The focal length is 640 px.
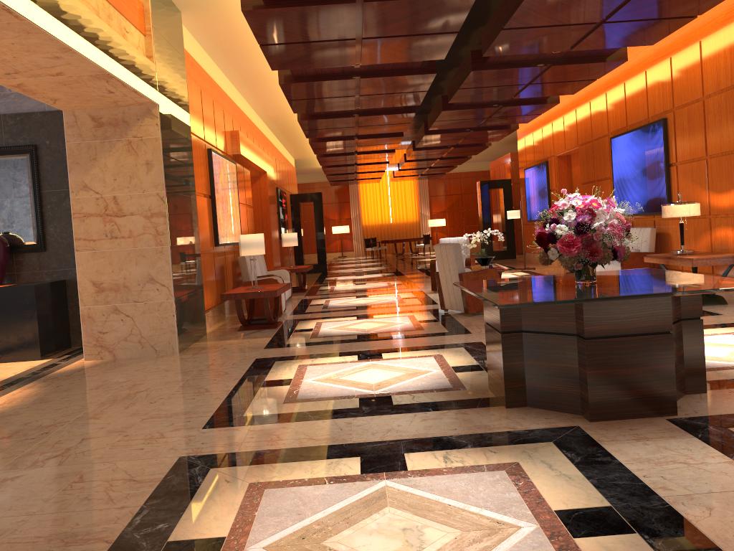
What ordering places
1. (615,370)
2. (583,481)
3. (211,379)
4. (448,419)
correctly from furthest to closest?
1. (211,379)
2. (448,419)
3. (615,370)
4. (583,481)

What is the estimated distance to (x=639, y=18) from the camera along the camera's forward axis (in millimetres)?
6851

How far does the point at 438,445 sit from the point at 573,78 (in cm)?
765

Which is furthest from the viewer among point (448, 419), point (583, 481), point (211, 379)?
point (211, 379)

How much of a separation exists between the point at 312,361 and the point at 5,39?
3.61m

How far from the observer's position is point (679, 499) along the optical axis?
2.65 m

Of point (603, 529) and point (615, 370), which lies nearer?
point (603, 529)

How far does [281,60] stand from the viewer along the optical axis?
7.50 meters

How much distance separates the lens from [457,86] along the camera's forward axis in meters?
9.86

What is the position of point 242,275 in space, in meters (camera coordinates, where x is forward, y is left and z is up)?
(9.55, 1.87, -0.38)

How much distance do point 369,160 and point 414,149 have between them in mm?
1940

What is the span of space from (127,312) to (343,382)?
307 cm

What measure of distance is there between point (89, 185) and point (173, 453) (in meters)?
4.20

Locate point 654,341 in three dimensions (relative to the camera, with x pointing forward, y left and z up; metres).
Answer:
(3.70, -1.67, -0.53)

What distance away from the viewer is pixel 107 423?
4.41 meters

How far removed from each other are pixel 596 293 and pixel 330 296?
8.70m

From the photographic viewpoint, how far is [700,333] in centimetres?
411

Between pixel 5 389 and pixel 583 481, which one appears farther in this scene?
pixel 5 389

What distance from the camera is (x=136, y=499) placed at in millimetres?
3050

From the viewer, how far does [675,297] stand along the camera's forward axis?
13.2 feet

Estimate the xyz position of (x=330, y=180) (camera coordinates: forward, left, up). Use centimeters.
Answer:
(2506, 143, 274)

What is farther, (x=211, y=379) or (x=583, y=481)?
(x=211, y=379)

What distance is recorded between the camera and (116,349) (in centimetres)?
698
